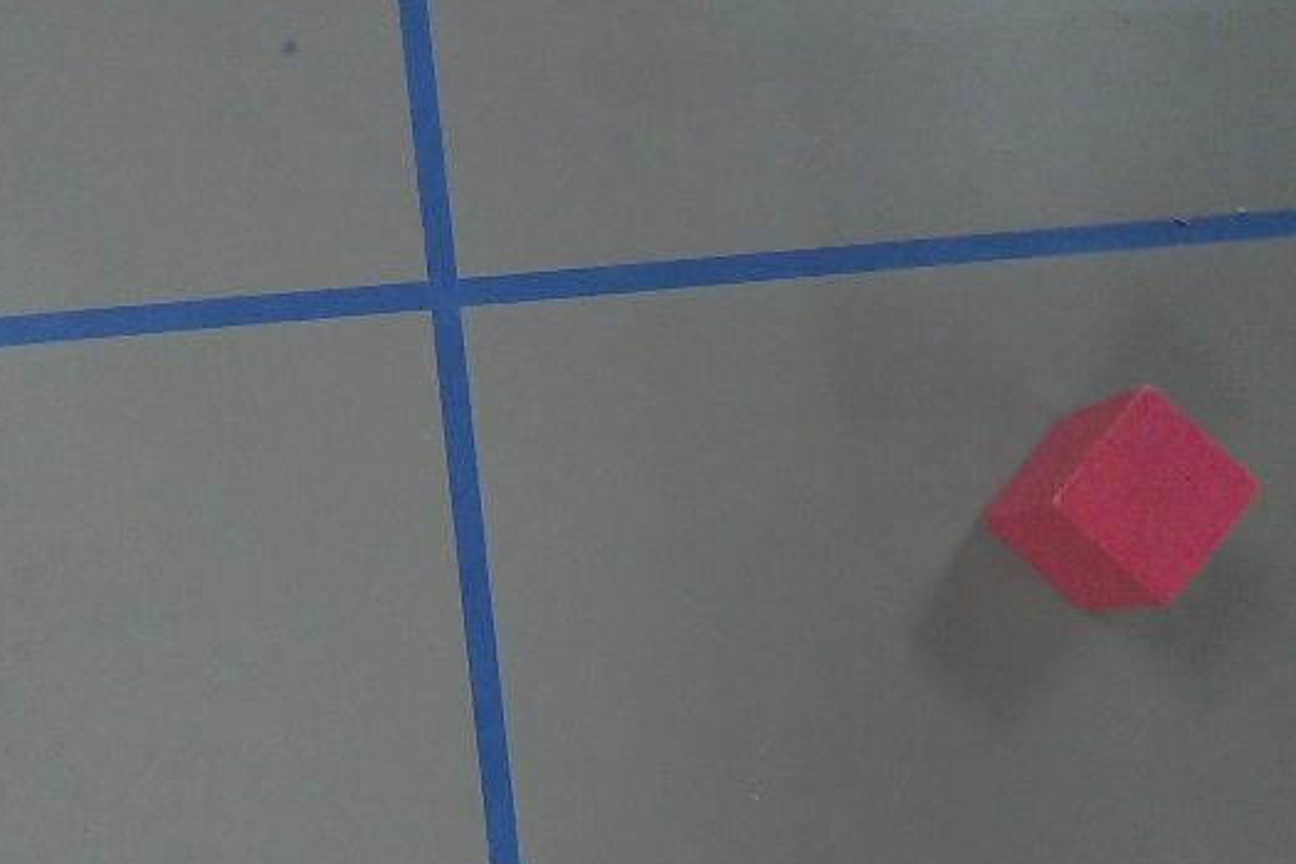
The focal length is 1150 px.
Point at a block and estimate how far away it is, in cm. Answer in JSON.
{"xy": [1126, 494], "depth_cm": 36.0}
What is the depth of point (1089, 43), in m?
0.42
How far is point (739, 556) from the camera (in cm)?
40.0
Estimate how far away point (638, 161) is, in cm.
40.5
